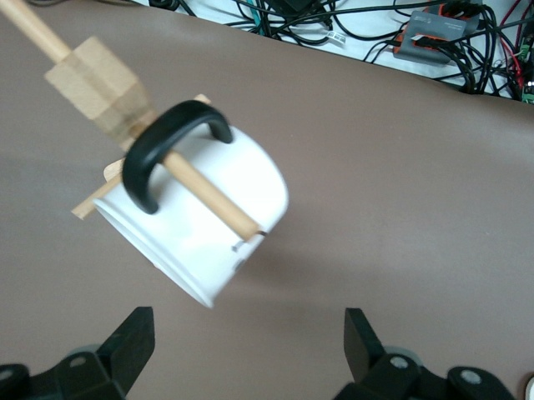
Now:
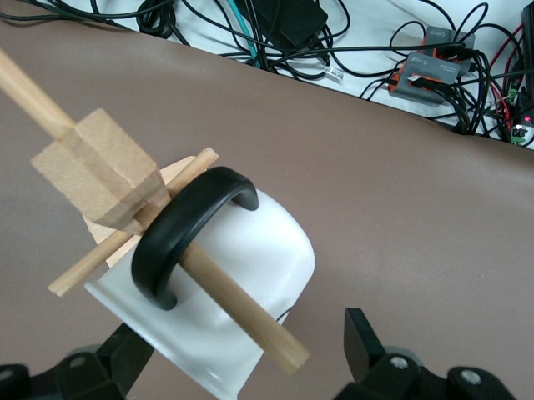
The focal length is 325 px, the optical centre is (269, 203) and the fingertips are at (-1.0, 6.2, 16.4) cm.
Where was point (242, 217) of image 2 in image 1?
[219, 148]
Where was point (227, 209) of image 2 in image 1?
[207, 142]
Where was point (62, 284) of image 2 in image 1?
[83, 208]
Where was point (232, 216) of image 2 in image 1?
[211, 147]
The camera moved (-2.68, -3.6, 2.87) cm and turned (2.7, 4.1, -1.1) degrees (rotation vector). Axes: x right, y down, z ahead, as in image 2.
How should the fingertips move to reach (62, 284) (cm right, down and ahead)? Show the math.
In image 1: (83, 208)
Lens distortion: small
Corrected for the turn = (83, 208) rotated by (-2.7, -4.1, 1.1) degrees = (50, 220)
Parallax in y = 220 − 284 = -64 px
Pixels from centre = 220 − 203 = 17 px
Depth = (focal length × move down − pixels from centre × move ahead) / parallax = (325 × (-3.6) − 17 × 2.87) / (-64) = (-1170 − 48.79) / (-64) = -1218.79 / (-64) = 19.0 cm
Right of the camera = (x − centre x) × depth / focal length = (62 − 269) × 19.0 / 325 = -12.1 cm
Down from the camera = (y − centre y) × depth / focal length = (284 − 203) × 19.0 / 325 = 4.7 cm
From the fingertips = (right, down, depth) − fingertips = (-12.1, 4.7, 19.0) − (-1.0, 6.2, 16.4) = (-11.1, -1.5, 2.6) cm
Would the fingertips close on that exact spot? no
